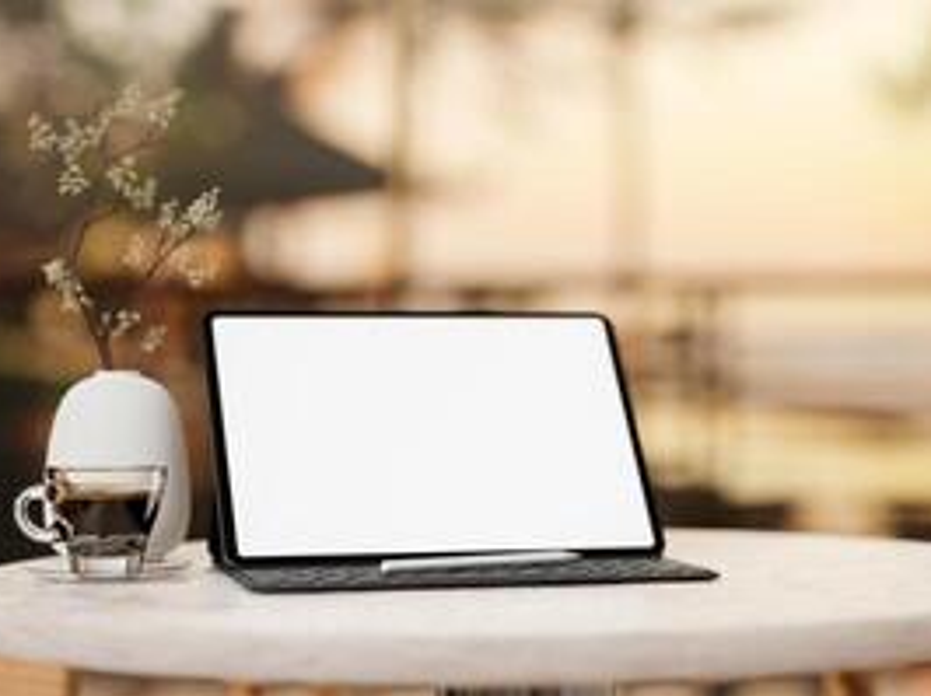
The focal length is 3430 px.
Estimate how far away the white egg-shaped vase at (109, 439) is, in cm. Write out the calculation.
Opposite edges: (148, 376), (149, 559)
Physical span ≈ 12.1 cm
Span in the image = √((149 − 148)² + (559 − 376)²) = 183 px
Depth = focal length × physical span / span in the image = 3430 × 12.1 / 183 = 226.8 cm
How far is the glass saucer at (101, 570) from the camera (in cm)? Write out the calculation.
Opposite edges: (29, 570), (188, 570)
Physical span ≈ 10.4 cm
Span in the image = 188 − 29 = 159 px
Depth = focal length × physical span / span in the image = 3430 × 10.4 / 159 = 224.4 cm
